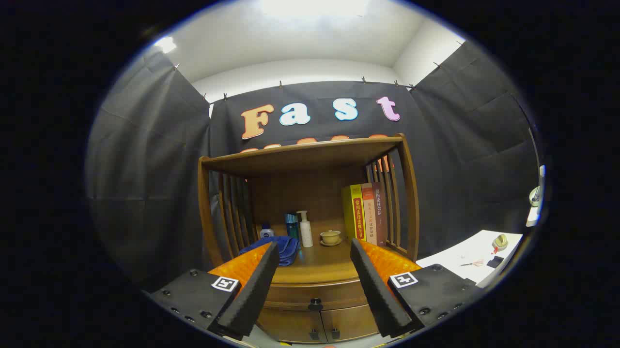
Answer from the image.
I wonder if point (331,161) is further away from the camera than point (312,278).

yes

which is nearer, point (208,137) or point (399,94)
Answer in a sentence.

It's point (208,137).

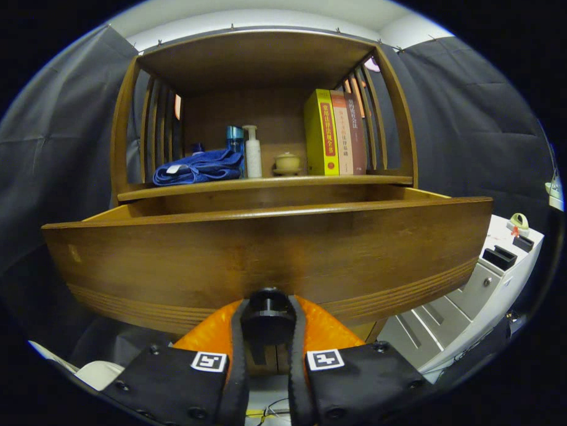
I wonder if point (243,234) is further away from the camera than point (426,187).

no

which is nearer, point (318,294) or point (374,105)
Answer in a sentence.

It's point (318,294).

